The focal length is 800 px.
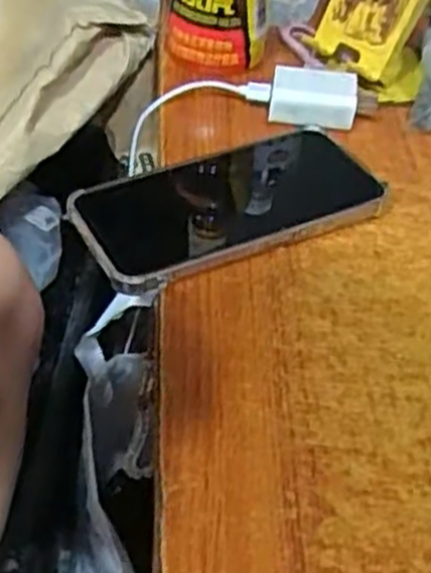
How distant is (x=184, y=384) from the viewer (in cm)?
36.7

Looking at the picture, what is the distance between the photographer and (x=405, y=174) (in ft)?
1.634

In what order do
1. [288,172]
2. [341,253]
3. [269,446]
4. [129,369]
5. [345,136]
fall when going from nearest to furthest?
1. [269,446]
2. [341,253]
3. [345,136]
4. [288,172]
5. [129,369]

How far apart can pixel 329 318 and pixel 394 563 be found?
0.132m

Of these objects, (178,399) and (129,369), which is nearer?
(178,399)

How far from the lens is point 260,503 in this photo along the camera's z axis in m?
0.323

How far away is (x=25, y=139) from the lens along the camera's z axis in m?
0.657

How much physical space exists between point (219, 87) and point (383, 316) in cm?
21.3

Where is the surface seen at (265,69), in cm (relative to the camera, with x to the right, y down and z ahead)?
(3.5, -15.6, 59.8)

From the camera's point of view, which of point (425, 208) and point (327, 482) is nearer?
point (327, 482)

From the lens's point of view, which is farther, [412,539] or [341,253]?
[341,253]

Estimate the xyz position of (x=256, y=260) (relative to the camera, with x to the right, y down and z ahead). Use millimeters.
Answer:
(21, -13, 432)

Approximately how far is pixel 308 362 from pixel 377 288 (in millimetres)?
66

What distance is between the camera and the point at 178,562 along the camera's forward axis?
0.984 ft

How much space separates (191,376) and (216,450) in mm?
43

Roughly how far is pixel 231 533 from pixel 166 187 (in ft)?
1.224

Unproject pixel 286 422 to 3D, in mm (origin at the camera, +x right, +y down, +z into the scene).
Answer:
(31, 61, 355)

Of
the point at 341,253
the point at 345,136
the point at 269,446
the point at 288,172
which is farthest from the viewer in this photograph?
the point at 288,172

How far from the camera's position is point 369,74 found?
547 millimetres

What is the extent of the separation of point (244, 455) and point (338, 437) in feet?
0.142

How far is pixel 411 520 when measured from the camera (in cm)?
32.4

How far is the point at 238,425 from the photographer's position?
0.352 metres

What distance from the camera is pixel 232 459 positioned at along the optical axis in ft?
1.107
